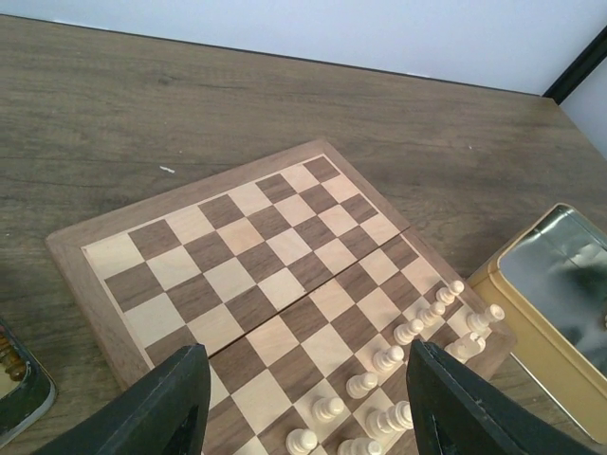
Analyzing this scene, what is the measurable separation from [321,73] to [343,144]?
0.16m

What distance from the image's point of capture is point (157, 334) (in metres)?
0.25

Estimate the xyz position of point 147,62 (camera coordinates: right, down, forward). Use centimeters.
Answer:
(-19.9, -21.0, 45.9)

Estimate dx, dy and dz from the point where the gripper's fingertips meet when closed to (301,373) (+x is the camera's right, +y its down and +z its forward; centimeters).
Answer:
(-0.5, 6.7, 16.9)

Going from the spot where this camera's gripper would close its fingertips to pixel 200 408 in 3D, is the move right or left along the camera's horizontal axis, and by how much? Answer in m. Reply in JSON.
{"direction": "left", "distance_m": 0.026}

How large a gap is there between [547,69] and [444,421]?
87.8 centimetres

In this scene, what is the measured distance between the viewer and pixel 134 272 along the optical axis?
27.3 cm

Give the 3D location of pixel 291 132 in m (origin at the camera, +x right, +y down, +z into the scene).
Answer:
(-0.019, -0.121, 0.455)

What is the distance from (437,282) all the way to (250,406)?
202 mm

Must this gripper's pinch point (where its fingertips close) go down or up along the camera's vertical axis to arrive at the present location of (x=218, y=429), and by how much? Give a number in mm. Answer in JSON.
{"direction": "down", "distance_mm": 89}

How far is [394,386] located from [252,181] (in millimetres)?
217

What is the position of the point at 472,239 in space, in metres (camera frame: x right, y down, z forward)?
(0.194, 0.010, 0.434)

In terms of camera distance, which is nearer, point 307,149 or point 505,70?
point 307,149

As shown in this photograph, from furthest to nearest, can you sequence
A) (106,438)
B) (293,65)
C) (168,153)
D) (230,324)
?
(293,65)
(168,153)
(230,324)
(106,438)

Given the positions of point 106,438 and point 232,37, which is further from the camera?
point 232,37

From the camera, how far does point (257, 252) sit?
1.025ft

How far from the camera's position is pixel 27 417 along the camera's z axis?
21.6cm

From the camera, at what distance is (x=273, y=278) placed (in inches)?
11.89

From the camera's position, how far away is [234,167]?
0.40 m

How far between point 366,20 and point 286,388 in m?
0.55

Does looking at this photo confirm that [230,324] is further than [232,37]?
No

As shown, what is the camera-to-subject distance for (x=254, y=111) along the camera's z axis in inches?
18.08

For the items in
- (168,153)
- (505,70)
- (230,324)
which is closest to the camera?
(230,324)

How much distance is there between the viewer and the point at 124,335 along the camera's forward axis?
0.25 metres

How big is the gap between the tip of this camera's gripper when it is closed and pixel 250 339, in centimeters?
18.3

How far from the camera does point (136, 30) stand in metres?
0.51

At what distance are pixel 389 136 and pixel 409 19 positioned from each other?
0.23m
